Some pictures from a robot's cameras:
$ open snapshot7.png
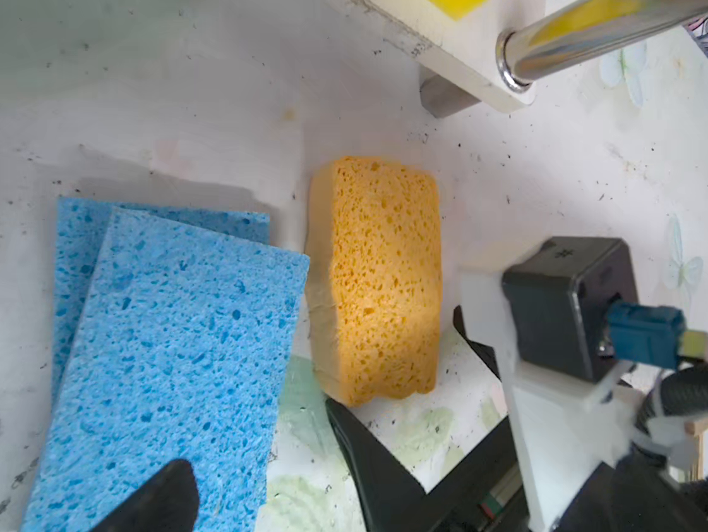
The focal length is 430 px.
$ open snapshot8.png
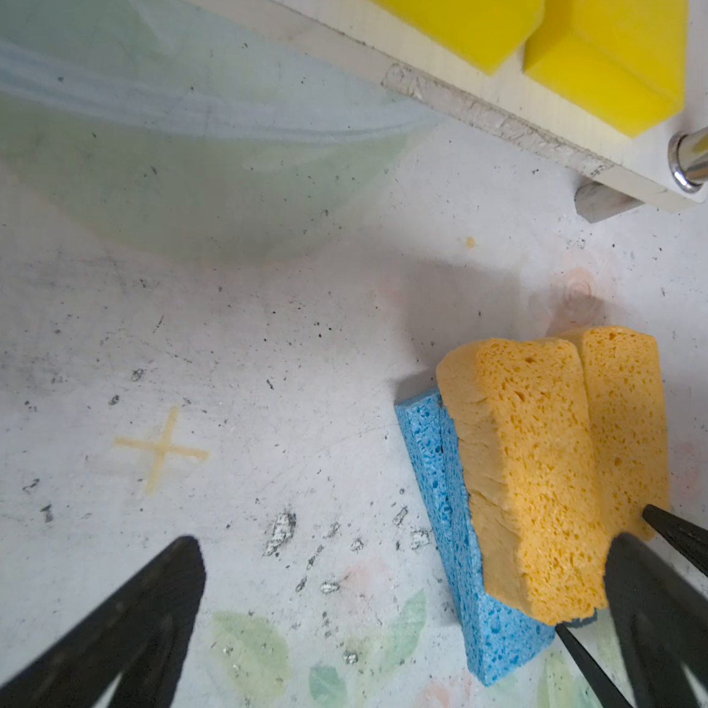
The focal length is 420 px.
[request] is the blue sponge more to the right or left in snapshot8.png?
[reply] Right
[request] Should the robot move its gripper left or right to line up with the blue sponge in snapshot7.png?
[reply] Left
